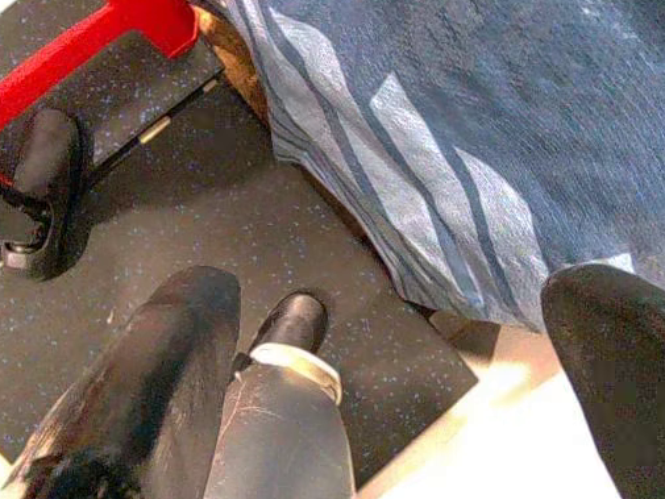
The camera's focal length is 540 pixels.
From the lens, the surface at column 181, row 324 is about 7cm away.
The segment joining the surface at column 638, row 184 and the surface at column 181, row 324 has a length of 18cm.
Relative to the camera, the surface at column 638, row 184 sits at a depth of 19cm.
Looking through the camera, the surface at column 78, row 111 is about 60cm away.
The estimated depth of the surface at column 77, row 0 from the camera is 58cm.
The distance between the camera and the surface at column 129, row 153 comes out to 61cm.
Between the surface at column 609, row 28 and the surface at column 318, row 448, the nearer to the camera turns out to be the surface at column 609, row 28.
